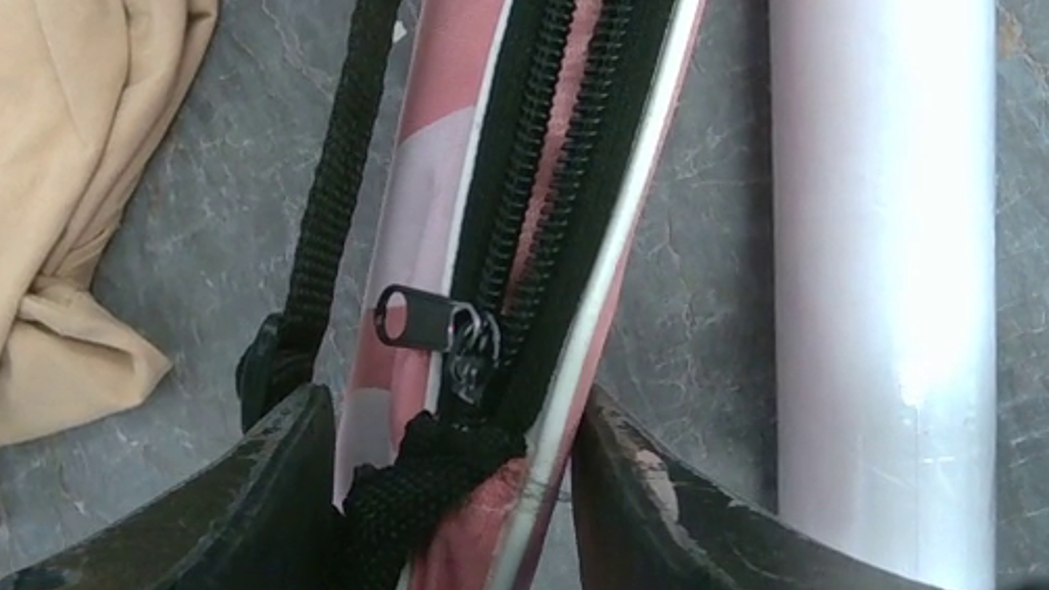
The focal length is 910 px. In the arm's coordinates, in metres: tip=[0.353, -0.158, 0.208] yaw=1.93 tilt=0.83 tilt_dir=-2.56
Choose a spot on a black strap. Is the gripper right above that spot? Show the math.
Black strap: at (303, 313)
Going straight down, the gripper lands at: (450, 407)
Offset right in the picture ≈ -0.037 m
Offset up in the picture ≈ 0.012 m
Picture right, in the arm's axes = (cos(yaw), sin(yaw)) = (cos(1.93), sin(1.93)) = (-0.352, 0.936)
Picture up, in the arm's axes = (-sin(yaw), cos(yaw)) = (-0.936, -0.352)
Move = offset right · picture right + offset up · picture up = -0.037 · (-0.352, 0.936) + 0.012 · (-0.936, -0.352) = (0.002, -0.039) m
New position = tip + move = (0.353, -0.158) + (0.002, -0.039) = (0.355, -0.197) m
Length of the move = √(0.002² + (-0.039)²) = 0.039 m
Lined up (within 0.02 m)? 0.039 ≥ 0.02, so no
